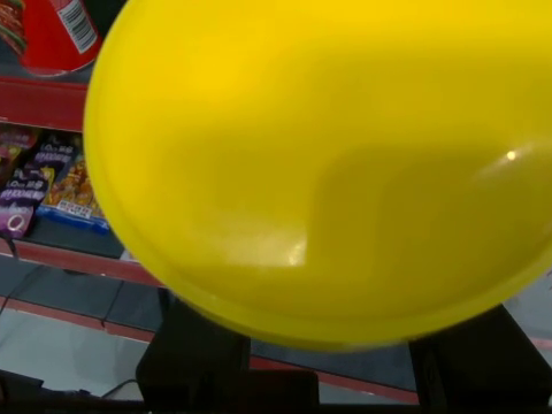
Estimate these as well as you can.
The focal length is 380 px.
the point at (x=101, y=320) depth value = 41.2 in
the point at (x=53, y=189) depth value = 29.3 in
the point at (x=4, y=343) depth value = 44.8 in
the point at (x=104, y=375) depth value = 41.8 in
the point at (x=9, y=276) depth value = 44.6 in
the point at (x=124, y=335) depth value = 41.4 in
